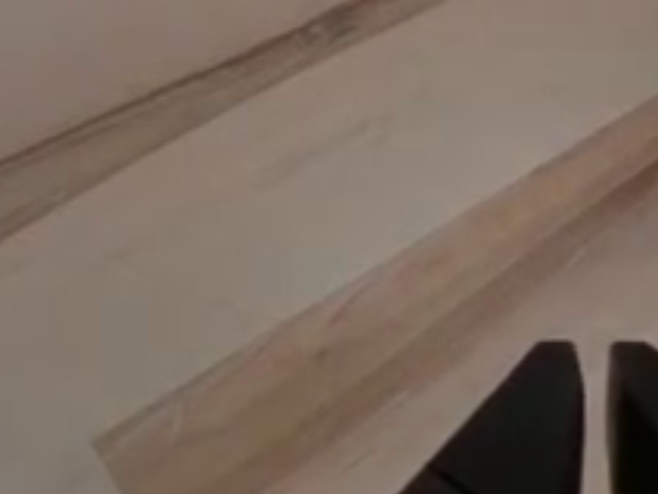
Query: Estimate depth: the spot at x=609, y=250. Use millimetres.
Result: 231 millimetres
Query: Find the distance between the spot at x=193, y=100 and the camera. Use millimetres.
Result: 218 millimetres
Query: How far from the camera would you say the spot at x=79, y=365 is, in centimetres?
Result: 21.5 centimetres
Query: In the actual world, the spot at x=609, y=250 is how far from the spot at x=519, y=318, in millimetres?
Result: 27 millimetres
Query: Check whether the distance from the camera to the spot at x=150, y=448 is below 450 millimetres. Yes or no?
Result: Yes
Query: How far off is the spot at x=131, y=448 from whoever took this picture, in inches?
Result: 8.5 inches
